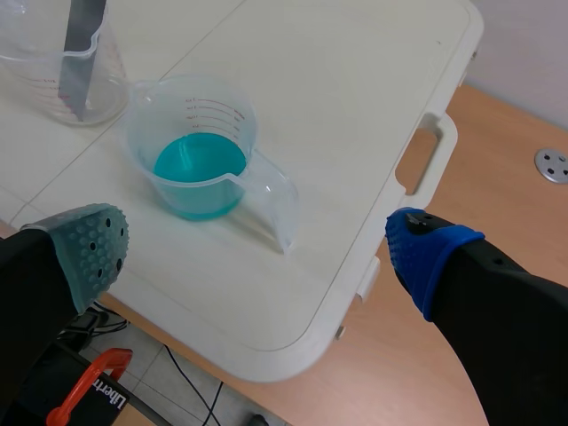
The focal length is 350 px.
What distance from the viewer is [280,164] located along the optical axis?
349 millimetres

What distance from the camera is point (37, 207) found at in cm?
29.6

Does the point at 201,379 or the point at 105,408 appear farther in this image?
the point at 201,379

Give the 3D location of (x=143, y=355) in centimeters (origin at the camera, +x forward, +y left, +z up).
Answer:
(112.3, 47.5, -47.1)

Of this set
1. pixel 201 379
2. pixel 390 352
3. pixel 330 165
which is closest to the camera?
pixel 330 165

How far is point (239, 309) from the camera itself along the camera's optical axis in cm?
28.7

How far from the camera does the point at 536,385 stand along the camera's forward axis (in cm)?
6.3

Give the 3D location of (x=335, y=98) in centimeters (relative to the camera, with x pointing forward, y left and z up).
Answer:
(39.2, -5.2, 12.8)

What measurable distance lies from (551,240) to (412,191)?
290 mm

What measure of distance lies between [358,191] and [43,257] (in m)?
0.298

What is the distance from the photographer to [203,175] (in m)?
0.305

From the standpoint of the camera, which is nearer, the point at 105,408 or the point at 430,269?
the point at 430,269

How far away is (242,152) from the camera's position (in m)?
0.303

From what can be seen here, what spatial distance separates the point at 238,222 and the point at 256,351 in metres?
0.112

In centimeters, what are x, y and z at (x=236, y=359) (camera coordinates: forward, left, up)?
(27.0, 4.1, -11.6)

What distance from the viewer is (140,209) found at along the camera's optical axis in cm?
31.0

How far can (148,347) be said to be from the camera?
1130 mm

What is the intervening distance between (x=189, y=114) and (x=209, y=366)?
20.8cm

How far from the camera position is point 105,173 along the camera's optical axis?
31.8cm

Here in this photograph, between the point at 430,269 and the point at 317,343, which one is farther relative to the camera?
the point at 317,343

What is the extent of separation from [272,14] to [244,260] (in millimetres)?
316

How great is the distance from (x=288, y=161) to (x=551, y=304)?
0.992 ft

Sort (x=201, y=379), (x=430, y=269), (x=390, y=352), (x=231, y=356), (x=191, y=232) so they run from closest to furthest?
(x=430, y=269), (x=231, y=356), (x=191, y=232), (x=390, y=352), (x=201, y=379)
